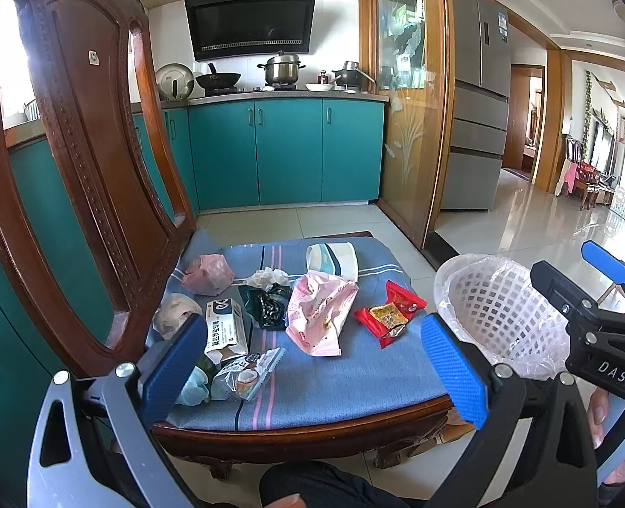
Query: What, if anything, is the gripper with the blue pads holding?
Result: Nothing, its jaws are open
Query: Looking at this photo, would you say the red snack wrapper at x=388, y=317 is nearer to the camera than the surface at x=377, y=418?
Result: No.
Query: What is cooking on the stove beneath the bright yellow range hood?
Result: The range hood is black, not yellow, and what is in the pots can't be seen.
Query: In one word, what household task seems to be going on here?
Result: Cleaning
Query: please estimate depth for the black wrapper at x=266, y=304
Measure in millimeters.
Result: The photo places the black wrapper at x=266, y=304 at a depth of 354mm.
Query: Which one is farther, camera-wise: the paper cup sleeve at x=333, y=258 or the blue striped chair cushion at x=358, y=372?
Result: In terms of distance to the camera, between the paper cup sleeve at x=333, y=258 and the blue striped chair cushion at x=358, y=372 the larger belongs to the paper cup sleeve.
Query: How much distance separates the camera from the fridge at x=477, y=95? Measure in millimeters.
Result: Measured from the camera, the fridge at x=477, y=95 is 1330mm away.
